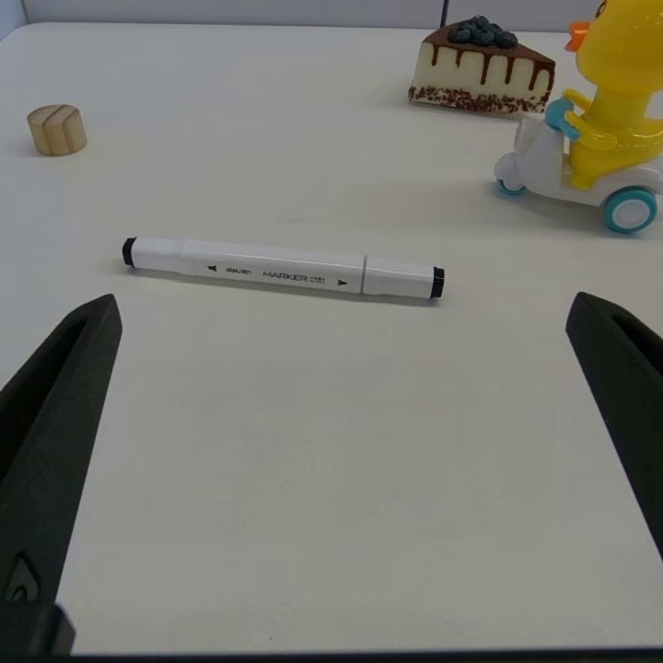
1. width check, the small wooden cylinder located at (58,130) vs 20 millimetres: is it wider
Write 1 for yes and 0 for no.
1
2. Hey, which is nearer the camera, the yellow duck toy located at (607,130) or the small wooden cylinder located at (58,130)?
The yellow duck toy
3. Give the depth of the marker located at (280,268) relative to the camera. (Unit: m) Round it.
0.28 metres
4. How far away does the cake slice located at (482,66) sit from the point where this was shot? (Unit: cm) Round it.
40 centimetres
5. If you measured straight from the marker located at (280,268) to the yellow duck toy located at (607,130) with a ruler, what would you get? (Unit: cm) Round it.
18 centimetres
